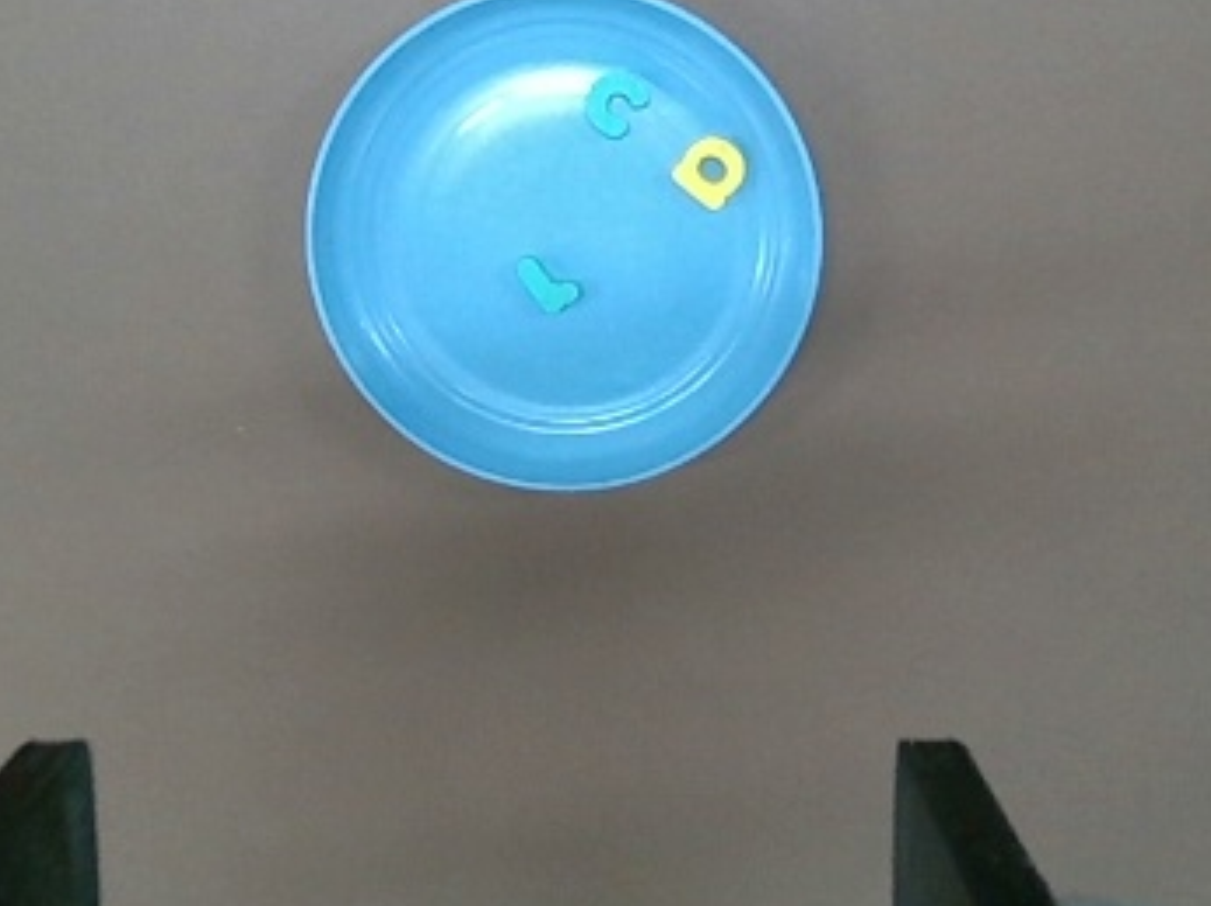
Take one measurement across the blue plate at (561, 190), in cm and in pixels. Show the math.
True size ≈ 19.6 cm
Opposite edges: (309, 236), (820, 236)
Size in the image = 820 - 309 = 511 px
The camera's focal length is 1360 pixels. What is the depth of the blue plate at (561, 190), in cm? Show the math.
Distance from the camera = focal length × true size / size in the image = 1360 × 19.6 / 511 = 52.2 cm
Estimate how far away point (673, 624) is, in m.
0.57
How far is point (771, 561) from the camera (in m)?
0.56
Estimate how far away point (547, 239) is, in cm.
53.8
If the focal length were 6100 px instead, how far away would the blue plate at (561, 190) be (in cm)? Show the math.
Distance from the camera = focal length × true size / size in the image = 6100 × 19.6 / 511 = 234.0 cm
